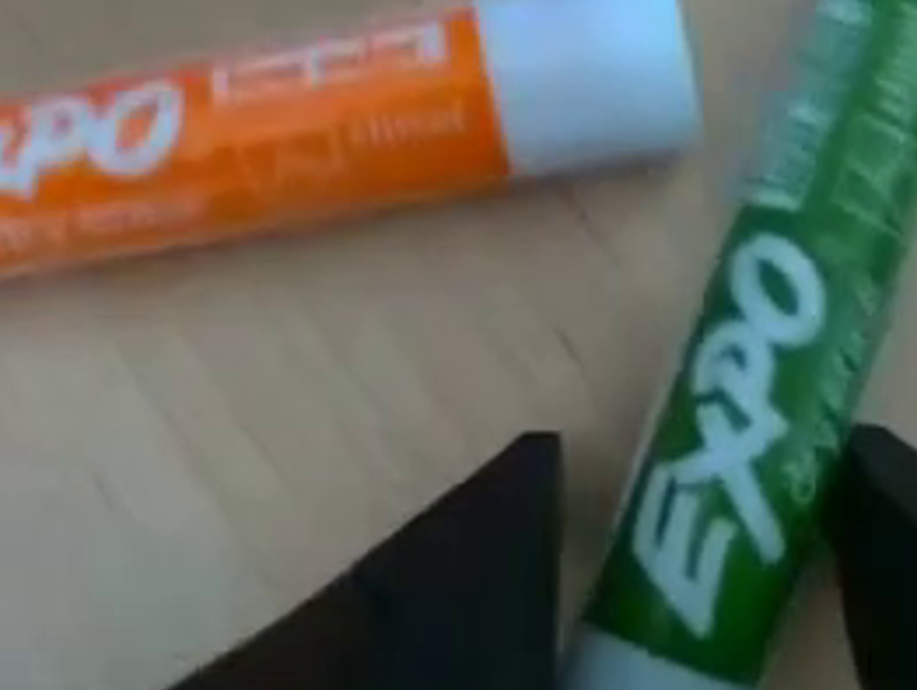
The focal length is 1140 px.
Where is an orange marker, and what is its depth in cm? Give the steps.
Position in the image: (138, 169)
Edges: (60, 96), (91, 261)
Size in pixels = sqrt((91 - 60)**2 + (261 - 96)**2) = 168 px
Physical size ~ 1.6 cm
Distance = focal length * physical size / size in pixels = 1140 * 1.6 / 168 = 10.9 cm
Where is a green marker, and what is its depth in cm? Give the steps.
Position in the image: (764, 432)
Edges: (688, 337), (857, 395)
Size in pixels = sqrt((857 - 688)**2 + (395 - 337)**2) = 179 px
Physical size ~ 1.5 cm
Distance = focal length * physical size / size in pixels = 1140 * 1.5 / 179 = 9.6 cm
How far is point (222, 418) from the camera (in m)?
0.122
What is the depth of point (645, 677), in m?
0.091
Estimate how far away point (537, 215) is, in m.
0.126
